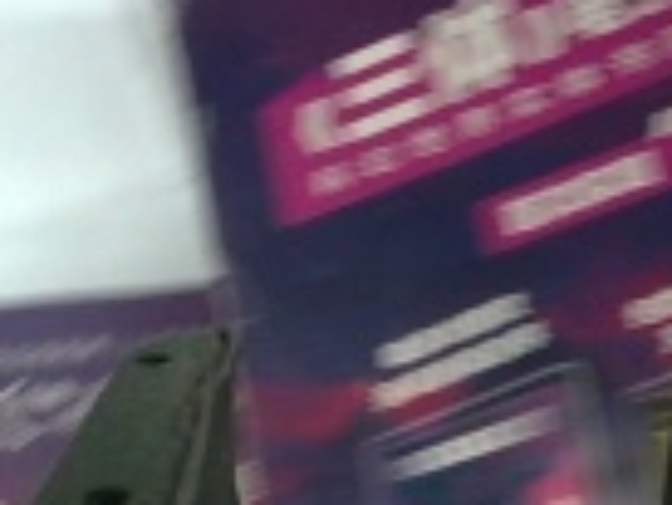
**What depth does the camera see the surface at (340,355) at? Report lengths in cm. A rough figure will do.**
19

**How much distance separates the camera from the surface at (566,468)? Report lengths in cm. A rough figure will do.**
17

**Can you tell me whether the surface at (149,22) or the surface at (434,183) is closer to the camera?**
surface at (434,183)

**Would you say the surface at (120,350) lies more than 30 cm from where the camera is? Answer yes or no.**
No.

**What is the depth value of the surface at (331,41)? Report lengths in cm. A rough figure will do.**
19

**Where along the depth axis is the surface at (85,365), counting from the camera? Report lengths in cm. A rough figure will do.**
22

